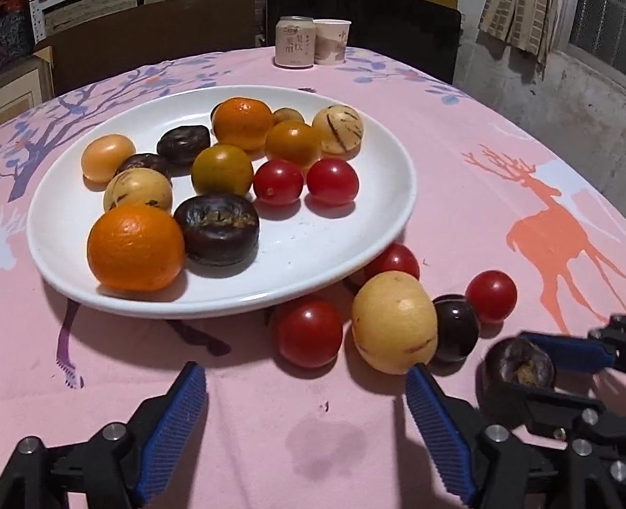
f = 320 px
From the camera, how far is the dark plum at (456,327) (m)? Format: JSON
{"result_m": 0.126}
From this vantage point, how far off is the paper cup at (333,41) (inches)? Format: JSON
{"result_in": 18.3}
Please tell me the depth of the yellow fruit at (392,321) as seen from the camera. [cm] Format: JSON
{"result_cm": 11.2}
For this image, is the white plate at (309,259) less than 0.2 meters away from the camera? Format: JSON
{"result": true}
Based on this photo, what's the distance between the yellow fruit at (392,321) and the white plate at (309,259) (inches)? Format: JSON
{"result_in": 2.6}
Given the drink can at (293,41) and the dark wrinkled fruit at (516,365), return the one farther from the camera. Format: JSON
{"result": "drink can"}
